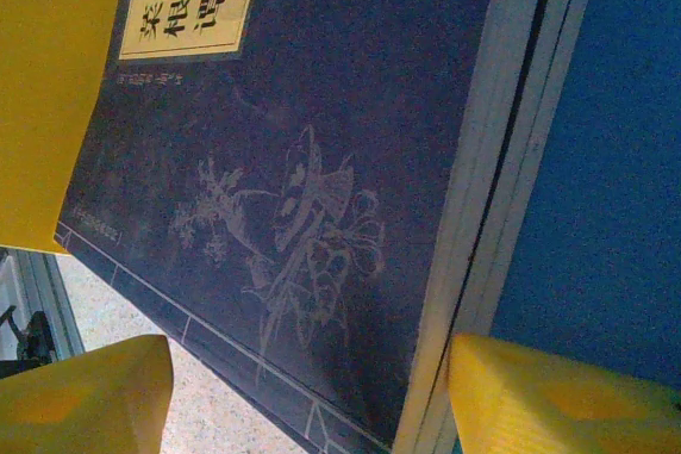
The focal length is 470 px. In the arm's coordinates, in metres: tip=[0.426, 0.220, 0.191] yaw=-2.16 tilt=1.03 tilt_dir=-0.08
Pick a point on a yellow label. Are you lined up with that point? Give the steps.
Yellow label: at (187, 16)
Spot straight below the gripper: (320, 358)
Error right in the image ≈ -0.047 m
Error up in the image ≈ 0.109 m
Image right, in the arm's axes = (cos(yaw), sin(yaw)) = (cos(-2.16), sin(-2.16)) = (-0.556, -0.831)
Image up, in the arm's axes = (-sin(yaw), cos(yaw)) = (0.831, -0.556)
Move = error right × image right + error up × image up = -0.047 × (-0.556, -0.831) + 0.109 × (0.831, -0.556) = (0.117, -0.022) m
Target = tip + move = (0.426, 0.220) + (0.117, -0.022) = (0.543, 0.198) m
Distance to move = √(0.117² + (-0.022)²) = 0.119 m
Lined up (within 0.02 m)? 0.119 ≥ 0.02, so no
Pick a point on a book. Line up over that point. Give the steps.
Book: at (332, 67)
Spot straight below the gripper: (320, 358)
Error right in the image ≈ 0.012 m
Error up in the image ≈ 0.061 m
Image right, in the arm's axes = (cos(yaw), sin(yaw)) = (cos(-2.16), sin(-2.16)) = (-0.556, -0.831)
Image up, in the arm's axes = (-sin(yaw), cos(yaw)) = (0.831, -0.556)
Move = error right × image right + error up × image up = 0.012 × (-0.556, -0.831) + 0.061 × (0.831, -0.556) = (0.044, -0.044) m
Target = tip + move = (0.426, 0.220) + (0.044, -0.044) = (0.470, 0.176) m
Distance to move = √(0.044² + (-0.044)²) = 0.062 m
Already lined up (within 0.02 m)? 0.062 ≥ 0.02, so no
